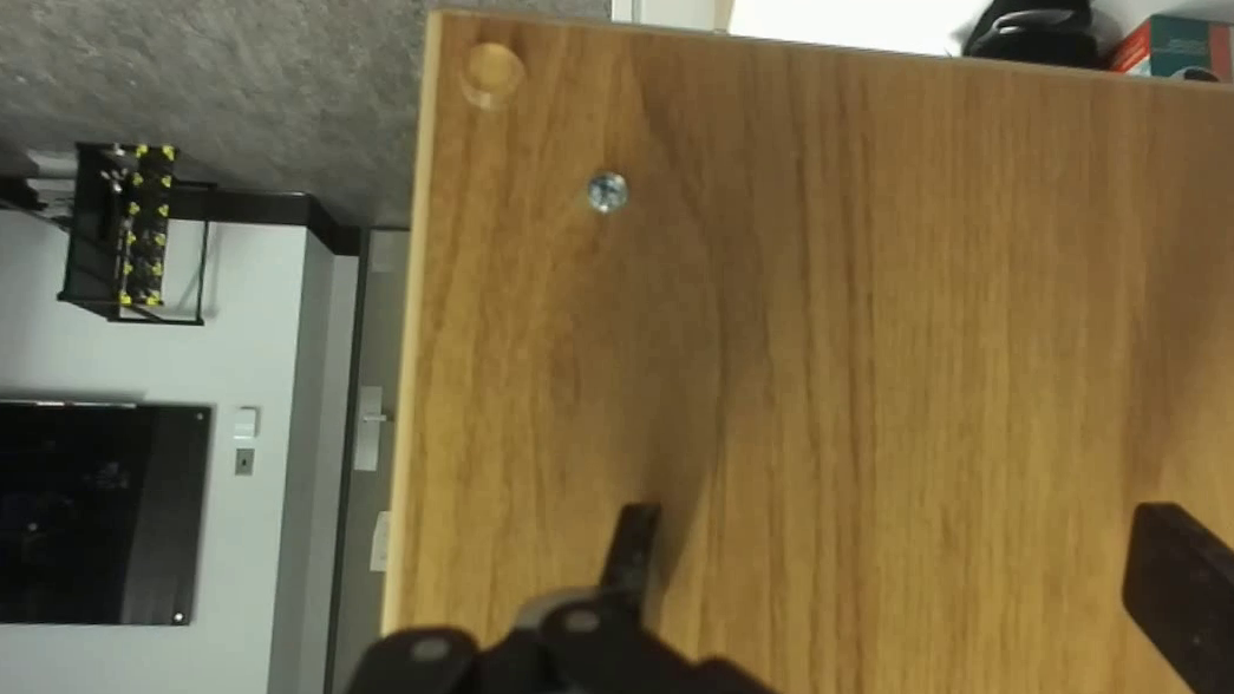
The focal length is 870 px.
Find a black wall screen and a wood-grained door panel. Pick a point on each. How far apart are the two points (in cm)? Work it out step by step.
Black wall screen: at (80, 509), depth: about 310.9 cm
Wood-grained door panel: at (966, 294), depth: about 17.7 cm
Offset in the image plane: about 236.5 cm
Depth offset = 310.9 - 17.7 = 293.2 cm
Straight-line distance = sqrt(offset in the image plane^2 + depth offset^2) = sqrt(236.5^2 + 293.2^2) = 376.7 cm
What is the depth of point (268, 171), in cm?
320.2
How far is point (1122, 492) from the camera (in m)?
0.178
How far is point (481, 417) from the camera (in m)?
0.159
